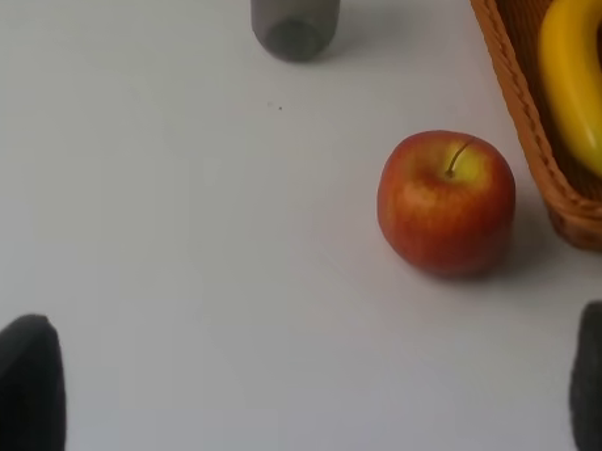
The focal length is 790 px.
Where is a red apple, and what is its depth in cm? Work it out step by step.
Position in the image: (446, 192)
Endpoints: (446, 131), (446, 275)
Size in pixels = 275 - 131 = 144 px
Physical size ~ 8.3 cm
Depth = focal length * physical size / size in pixels = 790 * 8.3 / 144 = 45.5 cm
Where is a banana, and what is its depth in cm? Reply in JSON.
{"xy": [577, 91], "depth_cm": 52.0}
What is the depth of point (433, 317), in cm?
46.1
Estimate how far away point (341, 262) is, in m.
0.48
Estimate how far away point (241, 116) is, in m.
0.56
